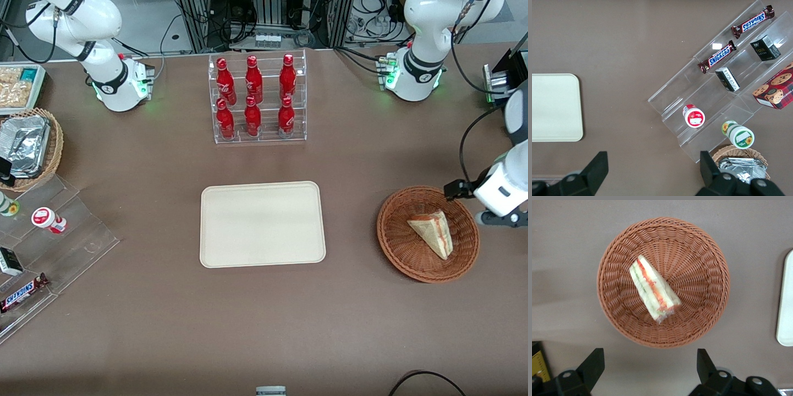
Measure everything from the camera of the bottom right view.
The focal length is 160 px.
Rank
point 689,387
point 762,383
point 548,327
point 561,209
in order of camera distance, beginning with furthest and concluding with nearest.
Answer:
point 689,387 → point 548,327 → point 561,209 → point 762,383

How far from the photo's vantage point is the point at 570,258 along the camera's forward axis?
385 millimetres

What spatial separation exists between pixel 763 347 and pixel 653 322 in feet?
1.064

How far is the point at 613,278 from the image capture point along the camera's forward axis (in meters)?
0.373

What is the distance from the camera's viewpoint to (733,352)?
45.6 cm

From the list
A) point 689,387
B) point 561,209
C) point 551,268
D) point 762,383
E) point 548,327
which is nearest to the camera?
point 762,383

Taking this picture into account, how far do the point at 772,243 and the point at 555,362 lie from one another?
674 mm

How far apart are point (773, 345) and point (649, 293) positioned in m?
0.398

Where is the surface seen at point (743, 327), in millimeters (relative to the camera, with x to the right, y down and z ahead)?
(219, 75, 433)

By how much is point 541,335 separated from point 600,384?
0.227 m

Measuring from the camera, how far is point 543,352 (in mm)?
463

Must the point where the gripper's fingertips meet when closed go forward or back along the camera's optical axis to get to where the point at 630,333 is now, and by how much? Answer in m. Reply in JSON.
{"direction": "forward", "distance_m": 0.223}

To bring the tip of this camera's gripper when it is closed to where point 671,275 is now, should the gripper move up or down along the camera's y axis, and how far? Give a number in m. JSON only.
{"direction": "up", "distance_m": 0.110}

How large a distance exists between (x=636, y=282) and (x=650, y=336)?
147 millimetres

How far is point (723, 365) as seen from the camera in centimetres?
46.9

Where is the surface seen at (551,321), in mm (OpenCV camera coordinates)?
(-312, 60, 435)

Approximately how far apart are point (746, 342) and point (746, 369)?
0.093m

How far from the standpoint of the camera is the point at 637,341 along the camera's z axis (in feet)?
1.269

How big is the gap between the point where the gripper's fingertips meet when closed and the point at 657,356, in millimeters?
319

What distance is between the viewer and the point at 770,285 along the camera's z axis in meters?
0.398

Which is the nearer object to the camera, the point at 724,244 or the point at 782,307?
the point at 724,244

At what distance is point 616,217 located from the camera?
35.8 centimetres

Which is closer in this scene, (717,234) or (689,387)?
(717,234)

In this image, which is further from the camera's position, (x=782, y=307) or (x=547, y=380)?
(x=547, y=380)

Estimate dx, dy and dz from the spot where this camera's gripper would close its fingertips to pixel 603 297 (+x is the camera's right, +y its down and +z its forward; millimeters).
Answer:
(-123, -59, 192)

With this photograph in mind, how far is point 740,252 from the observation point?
376mm

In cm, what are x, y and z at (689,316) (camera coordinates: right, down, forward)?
(6.6, 4.1, 40.9)
